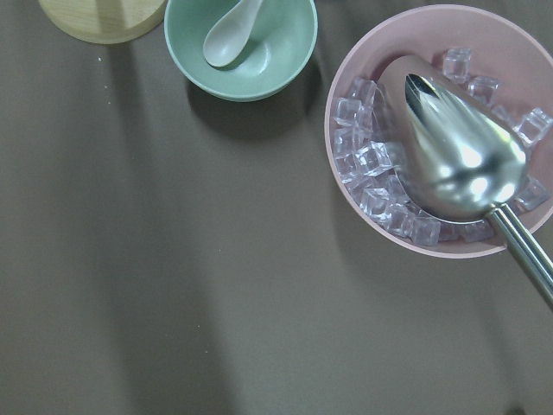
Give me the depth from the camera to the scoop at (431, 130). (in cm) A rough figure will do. Roughly 32cm from the viewpoint.
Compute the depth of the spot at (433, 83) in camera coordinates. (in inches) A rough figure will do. Estimated at 13in.
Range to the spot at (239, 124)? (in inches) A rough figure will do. I'd estimate 16in.
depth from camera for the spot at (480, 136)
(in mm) Somewhere near 305mm.
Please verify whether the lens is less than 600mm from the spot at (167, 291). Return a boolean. True
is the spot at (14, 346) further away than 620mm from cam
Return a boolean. False
